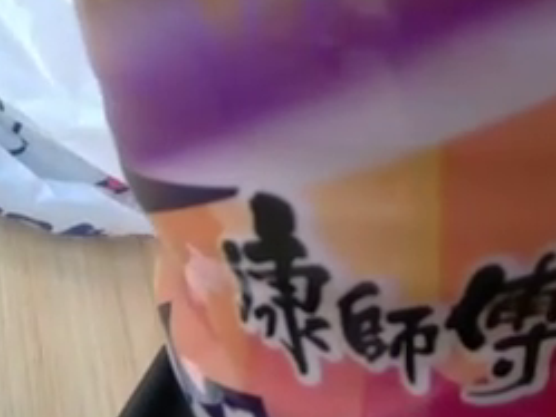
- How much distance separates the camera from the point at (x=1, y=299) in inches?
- Around 8 inches.
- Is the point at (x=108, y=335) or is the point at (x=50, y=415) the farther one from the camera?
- The point at (x=108, y=335).
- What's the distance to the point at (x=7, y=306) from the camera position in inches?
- Around 8 inches.
